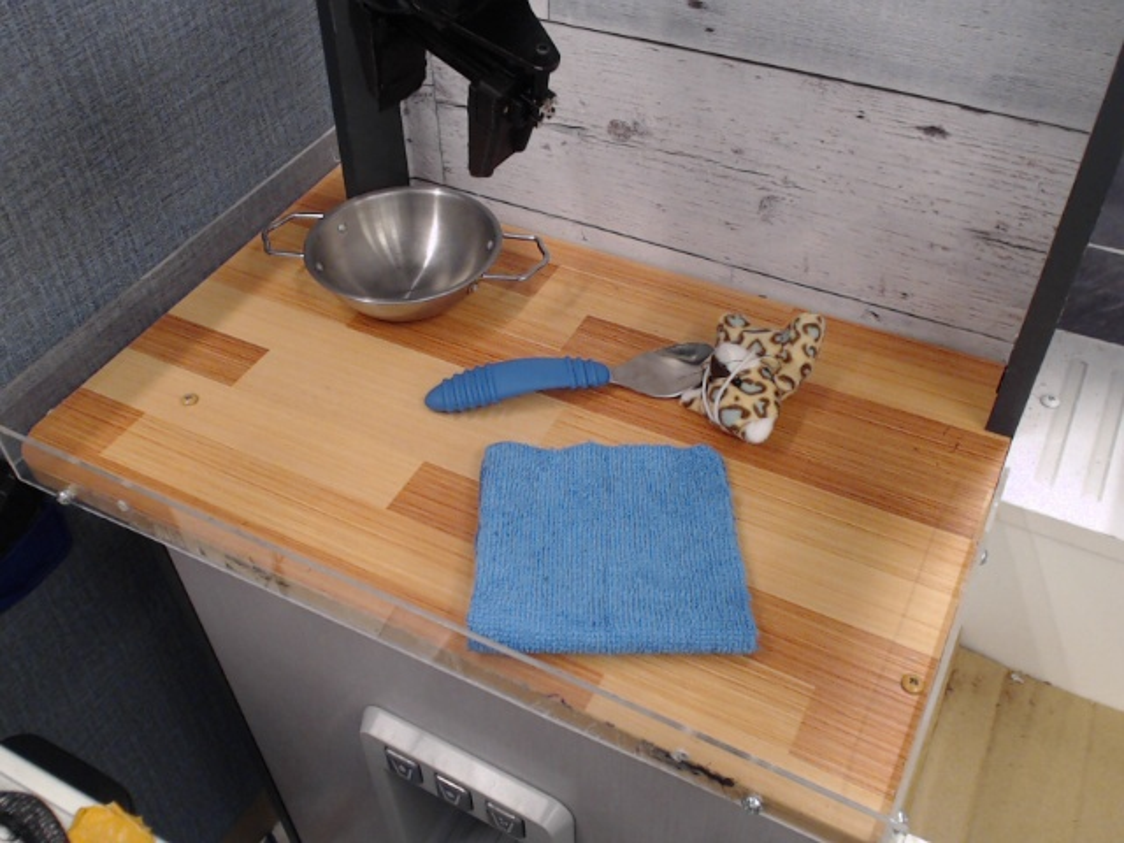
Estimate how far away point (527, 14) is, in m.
0.384
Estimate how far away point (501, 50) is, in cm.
37.4
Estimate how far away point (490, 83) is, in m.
0.386
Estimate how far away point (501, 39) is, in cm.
37.7
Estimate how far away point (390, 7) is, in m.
0.406
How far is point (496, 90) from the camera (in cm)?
38.5
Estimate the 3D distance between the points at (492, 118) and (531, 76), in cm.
2.2
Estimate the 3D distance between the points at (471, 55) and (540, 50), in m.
0.034
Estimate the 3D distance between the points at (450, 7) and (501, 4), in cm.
2.3
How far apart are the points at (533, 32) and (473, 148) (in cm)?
5.4
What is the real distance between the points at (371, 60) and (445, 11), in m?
0.059
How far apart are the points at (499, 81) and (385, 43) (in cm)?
6.2
